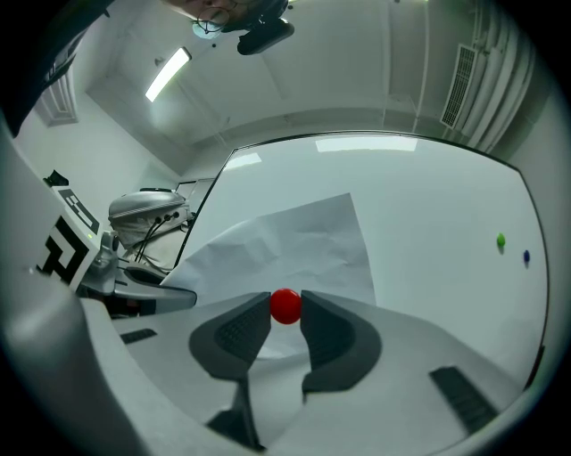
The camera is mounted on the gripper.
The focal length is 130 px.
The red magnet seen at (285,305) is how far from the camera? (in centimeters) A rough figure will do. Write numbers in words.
ten centimetres
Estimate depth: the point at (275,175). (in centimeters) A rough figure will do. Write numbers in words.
thirty-seven centimetres
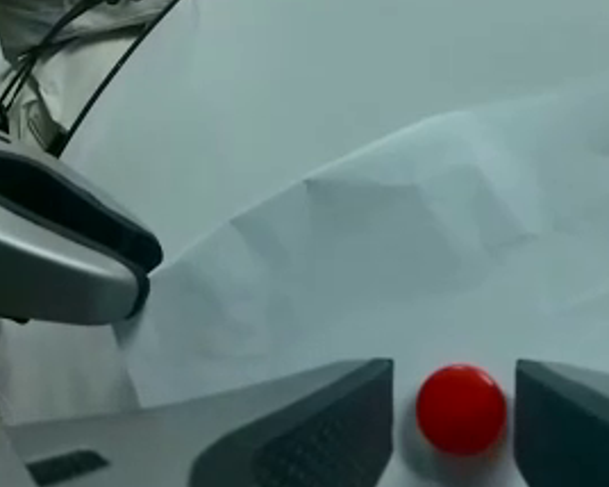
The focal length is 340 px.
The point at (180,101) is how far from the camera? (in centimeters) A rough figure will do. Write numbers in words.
twenty-seven centimetres
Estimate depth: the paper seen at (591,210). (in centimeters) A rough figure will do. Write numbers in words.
nine centimetres
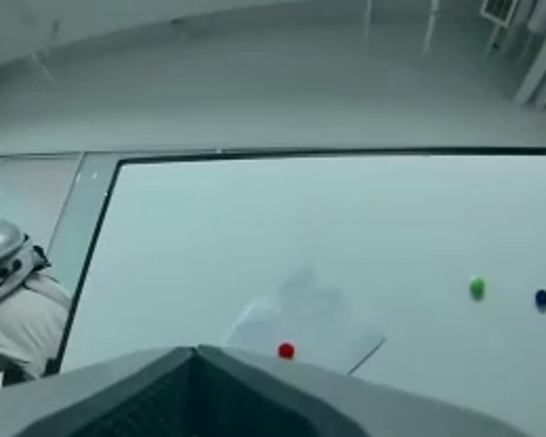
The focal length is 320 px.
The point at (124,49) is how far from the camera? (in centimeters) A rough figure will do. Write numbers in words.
two hundred thirty-nine centimetres
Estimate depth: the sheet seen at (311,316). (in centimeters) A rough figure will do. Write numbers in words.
fifty-nine centimetres
